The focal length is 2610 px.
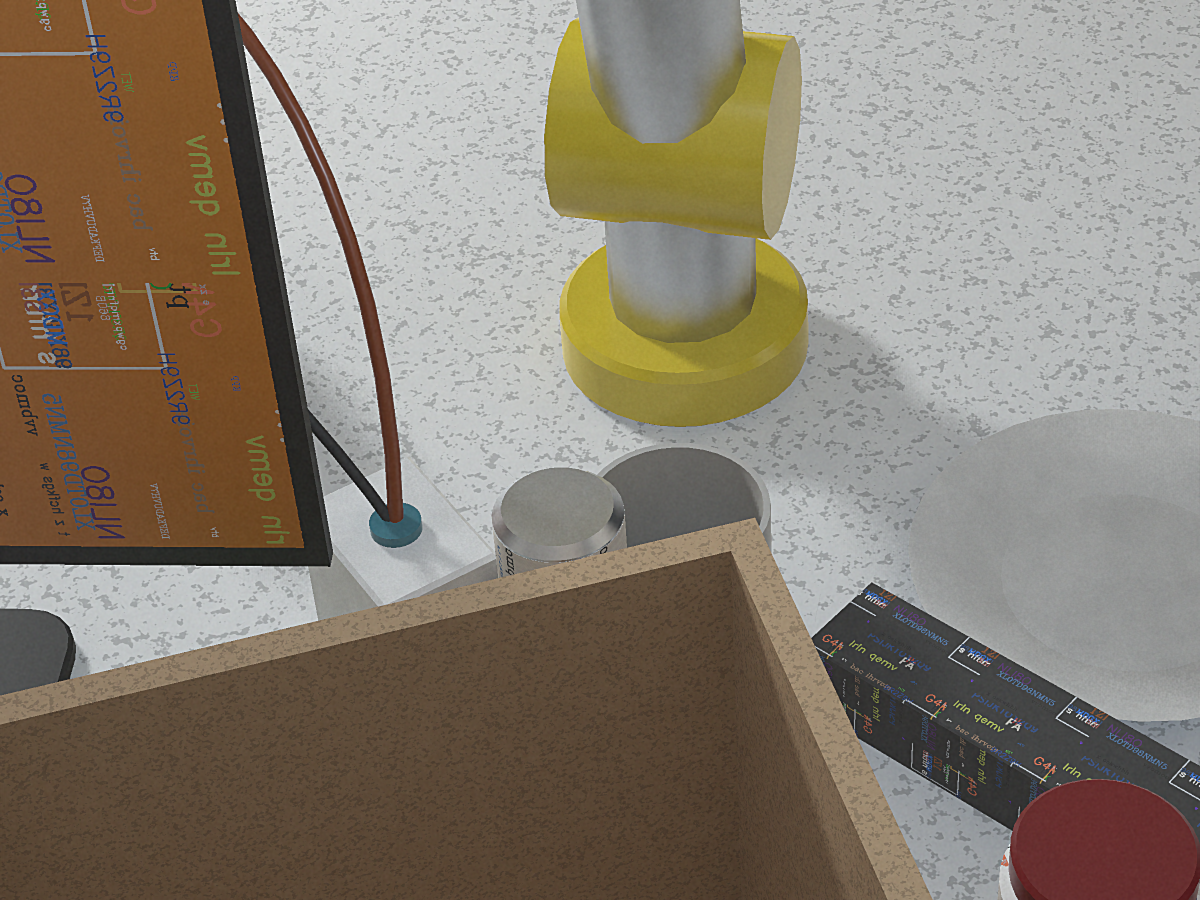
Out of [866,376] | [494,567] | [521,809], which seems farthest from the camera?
[866,376]

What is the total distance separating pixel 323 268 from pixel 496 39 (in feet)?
0.731

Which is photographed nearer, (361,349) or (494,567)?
(494,567)

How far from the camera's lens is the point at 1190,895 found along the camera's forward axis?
892 mm

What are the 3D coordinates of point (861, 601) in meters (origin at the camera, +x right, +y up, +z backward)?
(0.112, -0.065, -1.117)

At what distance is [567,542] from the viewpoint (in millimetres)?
1021

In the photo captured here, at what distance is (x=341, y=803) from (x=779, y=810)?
0.507ft

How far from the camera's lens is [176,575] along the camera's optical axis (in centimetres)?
120.9

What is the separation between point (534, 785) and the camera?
94.4cm

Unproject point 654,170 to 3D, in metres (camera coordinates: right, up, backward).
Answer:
(0.025, 0.126, -1.176)

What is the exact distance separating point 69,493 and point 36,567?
22.2cm

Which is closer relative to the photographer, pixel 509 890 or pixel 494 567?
pixel 509 890

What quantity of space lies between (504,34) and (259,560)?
576 millimetres

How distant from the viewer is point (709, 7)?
1.108 metres

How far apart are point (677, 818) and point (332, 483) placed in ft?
1.100

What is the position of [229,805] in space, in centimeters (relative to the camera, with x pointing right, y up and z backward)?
(-12.9, -12.4, -90.7)

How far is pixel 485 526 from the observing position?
1221mm

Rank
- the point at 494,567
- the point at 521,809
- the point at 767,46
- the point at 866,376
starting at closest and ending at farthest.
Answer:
the point at 521,809, the point at 494,567, the point at 767,46, the point at 866,376

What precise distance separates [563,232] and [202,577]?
0.296 meters

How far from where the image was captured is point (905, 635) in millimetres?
1102

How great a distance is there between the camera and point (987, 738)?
105.8cm

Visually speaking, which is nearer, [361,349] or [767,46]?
[767,46]

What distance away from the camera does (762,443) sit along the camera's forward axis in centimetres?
125.3
